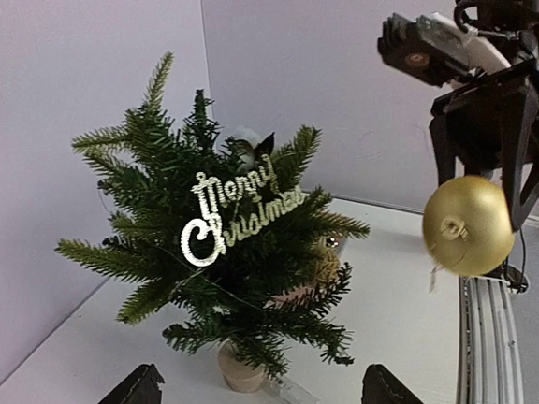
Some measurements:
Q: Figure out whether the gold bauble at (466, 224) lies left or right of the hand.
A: Right.
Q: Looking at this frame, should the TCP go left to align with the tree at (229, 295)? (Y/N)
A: Y.
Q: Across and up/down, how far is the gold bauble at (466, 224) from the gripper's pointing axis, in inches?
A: Right 4.0 in and up 1.0 in.
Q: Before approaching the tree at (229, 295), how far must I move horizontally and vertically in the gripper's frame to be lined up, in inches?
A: Left 1.1 in and down 2.8 in.
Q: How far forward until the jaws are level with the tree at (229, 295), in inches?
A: 5.4 in.
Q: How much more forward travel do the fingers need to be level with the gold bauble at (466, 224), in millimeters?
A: 63 mm.
